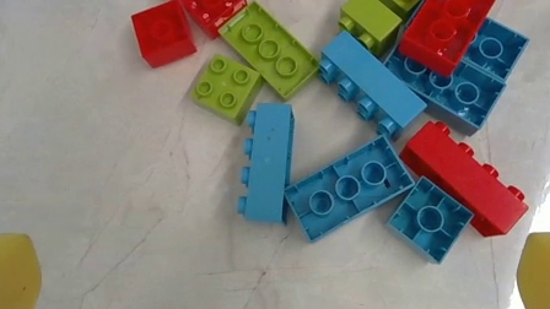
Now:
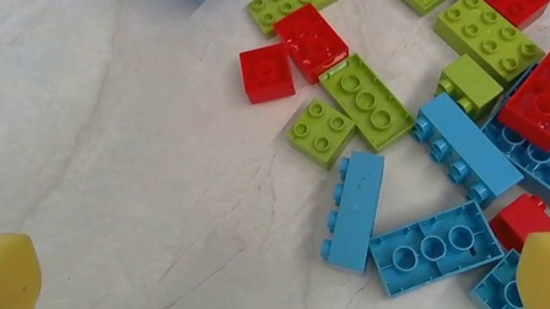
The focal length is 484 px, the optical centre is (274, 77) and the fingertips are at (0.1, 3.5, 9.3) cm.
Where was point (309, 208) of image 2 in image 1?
[224, 166]
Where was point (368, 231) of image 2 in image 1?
[283, 181]
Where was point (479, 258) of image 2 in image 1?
[392, 189]
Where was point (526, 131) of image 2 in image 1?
[426, 60]
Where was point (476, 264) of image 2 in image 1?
[390, 196]
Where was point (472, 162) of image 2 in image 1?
[377, 98]
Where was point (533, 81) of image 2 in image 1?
[429, 8]
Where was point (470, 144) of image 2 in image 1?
[374, 79]
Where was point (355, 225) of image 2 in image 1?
[268, 177]
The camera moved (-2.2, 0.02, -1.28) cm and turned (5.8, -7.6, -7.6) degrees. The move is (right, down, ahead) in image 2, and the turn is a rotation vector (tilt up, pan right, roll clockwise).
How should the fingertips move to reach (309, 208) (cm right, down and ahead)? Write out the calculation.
In image 1: (224, 166)
Lens distortion: small
With the camera's turn undone = (224, 166) rotated by (-5.8, 7.6, 7.6) degrees = (273, 214)
Parallax in x = 273 - 309 = -36 px
Pixels from centre = 273 - 274 = -1 px
Depth = (focal length * move right - pixels from centre * move ahead) / parallax = (484 * (-2.2) - (-1) * (-1.28)) / (-36) = (-1064.8 - 1.28) / (-36) = -1066.08 / (-36) = 29.6 cm
Right of the camera = (x - centre x) * depth / focal length = (309 - 274) * 29.6 / 484 = 2.1 cm
Down from the camera = (y - centre y) * depth / focal length = (208 - 77) * 29.6 / 484 = 8.0 cm
Offset = (right, down, depth) - fingertips = (2.1, 8.0, 29.6) - (0.1, 3.5, 9.3) = (2.0, 4.5, 20.3) cm
Between the fingers? no
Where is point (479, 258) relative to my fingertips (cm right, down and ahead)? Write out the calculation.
In image 1: (392, 189)
Lens distortion: small
With the camera's turn undone = (392, 189) rotated by (-5.8, 7.6, 7.6) degrees = (447, 268)
Parallax in x = 447 - 479 = -32 px
Pixels from centre = 447 - 274 = 173 px
Depth = (focal length * move right - pixels from centre * move ahead) / parallax = (484 * (-2.2) - 173 * (-1.28)) / (-32) = (-1064.8 - (-221.44)) / (-32) = -843.36 / (-32) = 26.4 cm
Right of the camera = (x - centre x) * depth / focal length = (479 - 274) * 26.4 / 484 = 11.2 cm
Down from the camera = (y - centre y) * depth / focal length = (258 - 77) * 26.4 / 484 = 9.9 cm
Offset = (right, down, depth) - fingertips = (11.2, 9.9, 26.4) - (0.1, 3.5, 9.3) = (11.1, 6.4, 17.1) cm
Between the fingers? no
